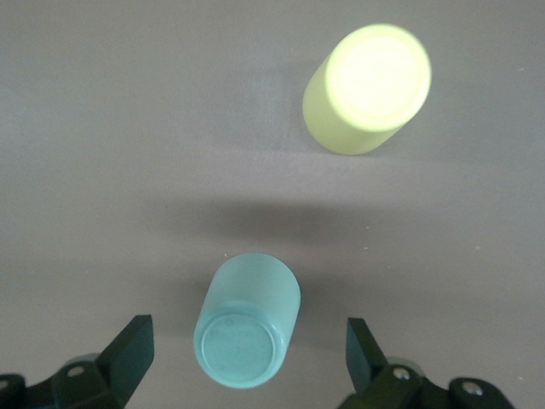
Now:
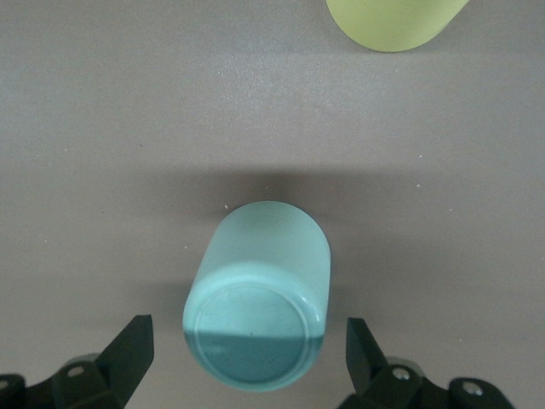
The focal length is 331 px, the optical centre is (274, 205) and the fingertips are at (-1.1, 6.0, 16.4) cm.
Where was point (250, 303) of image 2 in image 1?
[238, 328]
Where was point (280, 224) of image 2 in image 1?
[263, 273]
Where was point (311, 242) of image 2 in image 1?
[285, 286]
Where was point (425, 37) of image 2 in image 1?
[370, 147]
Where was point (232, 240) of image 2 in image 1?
[229, 282]
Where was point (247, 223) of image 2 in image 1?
[240, 270]
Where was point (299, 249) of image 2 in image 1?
[274, 292]
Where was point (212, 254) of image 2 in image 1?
[214, 289]
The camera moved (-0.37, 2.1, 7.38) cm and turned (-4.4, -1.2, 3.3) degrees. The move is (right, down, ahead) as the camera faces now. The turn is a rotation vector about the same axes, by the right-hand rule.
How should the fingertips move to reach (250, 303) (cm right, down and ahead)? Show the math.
Same point in image 1: (238, 328)
Lens distortion: small
With the camera's turn undone = (238, 328) rotated by (4.4, 1.2, -3.3) degrees = (252, 301)
Shift in x = 252 - 250 = 2 px, too small to triangulate
Depth by eye ≈ 12.1 cm
Right of the camera = (x - centre x) * depth / focal length = (250 - 274) * 12.1 / 331 = -0.9 cm
Down from the camera = (y - centre y) * depth / focal length = (303 - 205) * 12.1 / 331 = 3.6 cm
From the fingertips = (right, down, depth) - fingertips = (-0.9, 3.6, 12.1) - (-1.1, 6.0, 16.4) = (0.2, -2.4, -4.3) cm
Would closing now pinch that exact spot? no
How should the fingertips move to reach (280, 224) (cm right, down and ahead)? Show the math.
Same point in image 1: (263, 273)
Lens distortion: small
With the camera's turn undone = (263, 273) rotated by (4.4, 1.2, -3.3) degrees = (273, 247)
Shift in y = 247 - 224 = 23 px
Pixels from centre = 247 - 205 = 42 px
Depth = (focal length * move down - pixels from centre * move ahead) / shift = (331 * 2.1 - 42 * 7.38) / 23 = (695.1 - 309.96) / 23 = 385.14 / 23 = 16.7 cm
Right of the camera = (x - centre x) * depth / focal length = (280 - 274) * 16.7 / 331 = 0.3 cm
Down from the camera = (y - centre y) * depth / focal length = (224 - 205) * 16.7 / 331 = 1.0 cm
From the fingertips = (right, down, depth) - fingertips = (0.3, 1.0, 16.7) - (-1.1, 6.0, 16.4) = (1.4, -5.0, 0.3) cm
Would closing now pinch that exact spot? no
